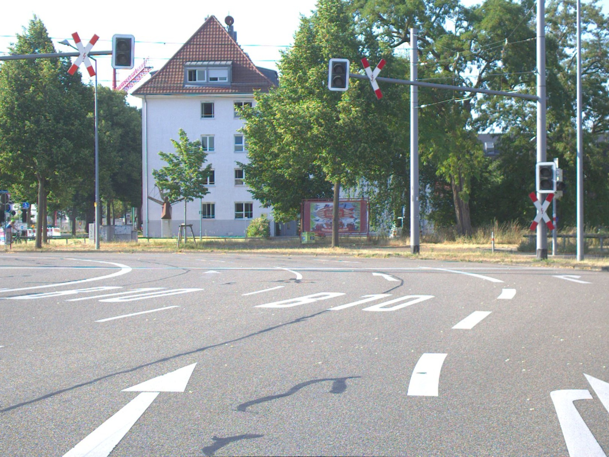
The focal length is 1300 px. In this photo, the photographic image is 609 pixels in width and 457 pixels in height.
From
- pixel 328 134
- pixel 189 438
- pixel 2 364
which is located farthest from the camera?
pixel 328 134

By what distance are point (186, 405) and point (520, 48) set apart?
52494 millimetres

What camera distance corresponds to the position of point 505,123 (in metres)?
68.9

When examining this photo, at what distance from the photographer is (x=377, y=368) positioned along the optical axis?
1266 centimetres

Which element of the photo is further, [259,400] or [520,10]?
[520,10]

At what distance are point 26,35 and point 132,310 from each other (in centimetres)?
5258

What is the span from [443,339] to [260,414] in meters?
5.99

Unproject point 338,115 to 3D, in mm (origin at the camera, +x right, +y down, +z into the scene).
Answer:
(1392, -4633, 53671)

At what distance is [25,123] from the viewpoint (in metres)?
65.8

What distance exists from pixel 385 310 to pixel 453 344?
16.1 feet

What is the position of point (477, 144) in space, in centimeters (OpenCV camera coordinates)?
(810, -392, 6106)

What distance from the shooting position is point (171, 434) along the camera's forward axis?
8831 mm

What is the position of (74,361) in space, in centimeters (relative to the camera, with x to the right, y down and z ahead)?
(-226, 130, 1283)

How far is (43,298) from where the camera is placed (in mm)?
21438

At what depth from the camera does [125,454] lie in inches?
320

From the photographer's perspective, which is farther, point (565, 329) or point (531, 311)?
point (531, 311)

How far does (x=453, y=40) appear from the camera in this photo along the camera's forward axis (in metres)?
58.2

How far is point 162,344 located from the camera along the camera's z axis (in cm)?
1461

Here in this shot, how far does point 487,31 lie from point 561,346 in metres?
45.6

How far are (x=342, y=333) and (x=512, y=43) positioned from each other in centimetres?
4394

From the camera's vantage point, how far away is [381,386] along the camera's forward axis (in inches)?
446

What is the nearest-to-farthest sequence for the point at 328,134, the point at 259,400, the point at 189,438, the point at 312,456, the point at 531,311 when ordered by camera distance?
the point at 312,456 → the point at 189,438 → the point at 259,400 → the point at 531,311 → the point at 328,134

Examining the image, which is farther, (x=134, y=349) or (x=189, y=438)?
(x=134, y=349)
